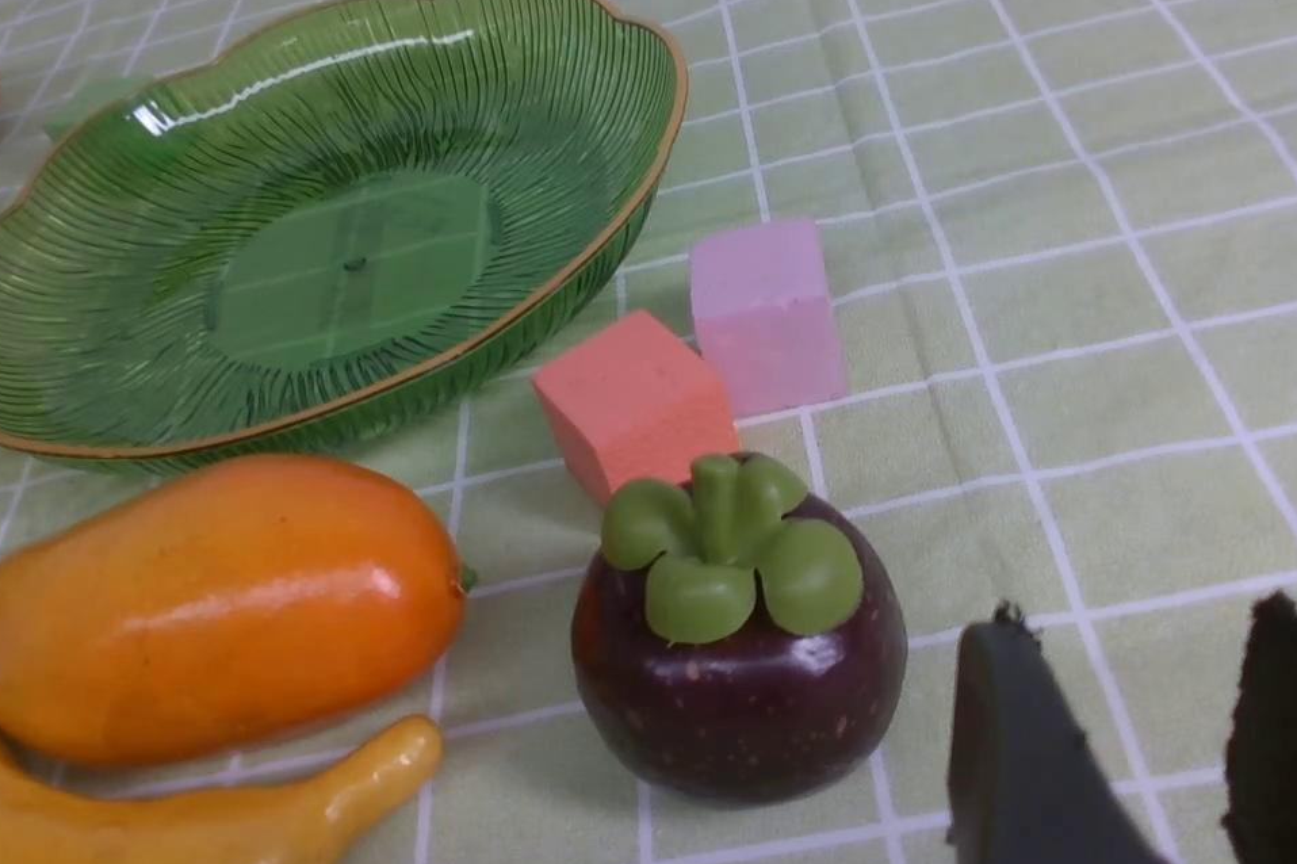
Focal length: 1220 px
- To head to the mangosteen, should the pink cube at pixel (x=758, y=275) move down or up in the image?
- down
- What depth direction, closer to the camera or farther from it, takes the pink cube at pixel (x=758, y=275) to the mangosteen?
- closer
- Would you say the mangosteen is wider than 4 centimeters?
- yes
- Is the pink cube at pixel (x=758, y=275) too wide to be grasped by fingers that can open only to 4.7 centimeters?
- no
